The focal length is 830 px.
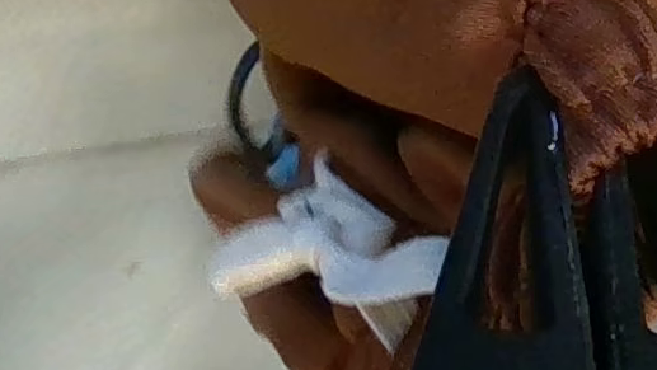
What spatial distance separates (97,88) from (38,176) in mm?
127

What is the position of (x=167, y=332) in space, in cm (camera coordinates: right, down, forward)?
(-19.5, 18.0, 110.2)

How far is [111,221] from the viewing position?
1101 millimetres

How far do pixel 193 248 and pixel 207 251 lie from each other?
1.7 cm

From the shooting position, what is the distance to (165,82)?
3.579 feet

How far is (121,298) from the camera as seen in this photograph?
1102 mm

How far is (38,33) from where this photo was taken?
43.02 inches

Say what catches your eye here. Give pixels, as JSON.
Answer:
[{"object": "white drawstring", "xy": [317, 249]}]

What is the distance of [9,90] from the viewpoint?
109.8cm

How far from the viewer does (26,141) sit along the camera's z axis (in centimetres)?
110.0

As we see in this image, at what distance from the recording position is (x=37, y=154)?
1.100 metres

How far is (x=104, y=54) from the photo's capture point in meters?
1.092

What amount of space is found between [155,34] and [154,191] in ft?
0.645

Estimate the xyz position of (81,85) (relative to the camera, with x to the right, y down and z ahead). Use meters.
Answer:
(-0.300, -0.127, 1.095)
